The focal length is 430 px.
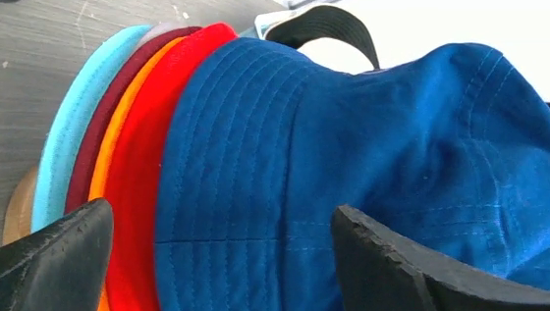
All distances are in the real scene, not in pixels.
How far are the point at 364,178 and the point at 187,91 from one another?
0.278 ft

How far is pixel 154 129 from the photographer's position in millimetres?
180

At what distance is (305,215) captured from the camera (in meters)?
0.167

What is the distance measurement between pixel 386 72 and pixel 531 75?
643mm

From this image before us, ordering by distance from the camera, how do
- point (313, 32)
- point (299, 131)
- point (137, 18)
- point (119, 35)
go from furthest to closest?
point (313, 32) > point (137, 18) > point (119, 35) > point (299, 131)

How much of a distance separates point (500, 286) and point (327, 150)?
103 mm

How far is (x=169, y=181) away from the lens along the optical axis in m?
0.169

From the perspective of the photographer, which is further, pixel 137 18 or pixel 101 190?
pixel 137 18

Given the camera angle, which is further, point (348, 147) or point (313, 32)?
point (313, 32)

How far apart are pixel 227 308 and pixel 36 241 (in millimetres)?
90

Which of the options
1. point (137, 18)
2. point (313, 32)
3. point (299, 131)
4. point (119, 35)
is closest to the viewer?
point (299, 131)

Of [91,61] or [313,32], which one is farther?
[313,32]

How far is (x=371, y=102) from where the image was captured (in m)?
0.189

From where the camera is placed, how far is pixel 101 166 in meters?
0.171

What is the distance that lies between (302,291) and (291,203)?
3.4cm

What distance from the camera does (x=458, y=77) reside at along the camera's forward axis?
0.662ft

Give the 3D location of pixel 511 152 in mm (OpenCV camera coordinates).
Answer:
(91, -1, 176)

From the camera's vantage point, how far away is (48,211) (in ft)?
0.565

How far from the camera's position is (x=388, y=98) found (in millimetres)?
191

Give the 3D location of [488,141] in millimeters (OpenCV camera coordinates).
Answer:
(86, -6, 183)

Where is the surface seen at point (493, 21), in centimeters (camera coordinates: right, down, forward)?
(36.2, -22.5, 75.4)

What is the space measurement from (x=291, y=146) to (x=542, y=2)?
0.726m

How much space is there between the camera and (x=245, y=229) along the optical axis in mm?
168
